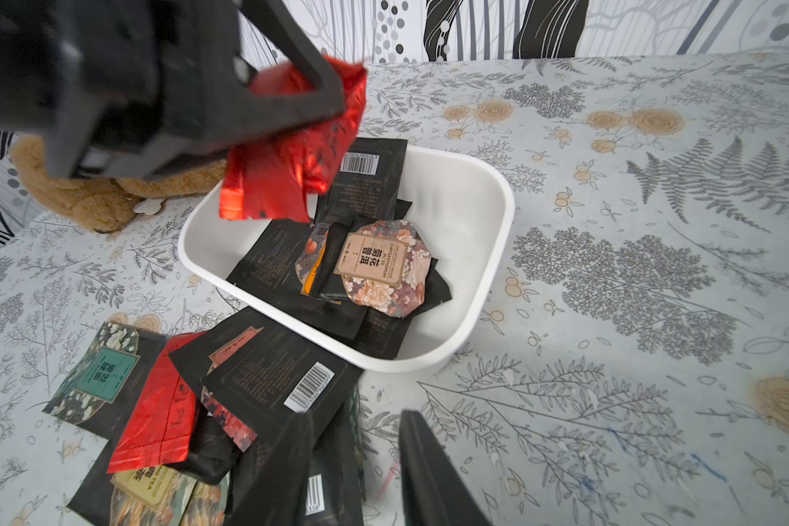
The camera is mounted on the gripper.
**Test item: indicate whether the barcode near (310, 388) is located left or right of the gripper.**
left

**Depth reading at the barcode near (310, 388) in cm? A rough figure will do. Spell it out.**
twenty-one centimetres

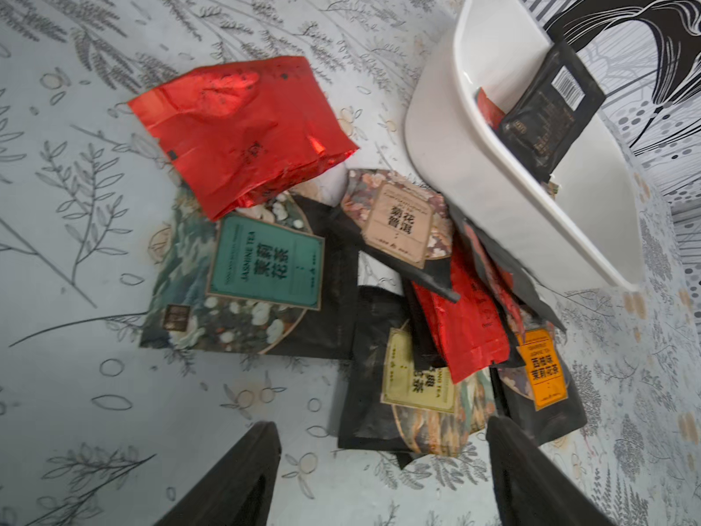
**Test item: indicate whether the creased red foil sachet near (243, 132) is located left or right of the gripper.**
left

**Depth reading at the creased red foil sachet near (243, 132) in cm? A rough figure will do. Spell it out.**
thirteen centimetres

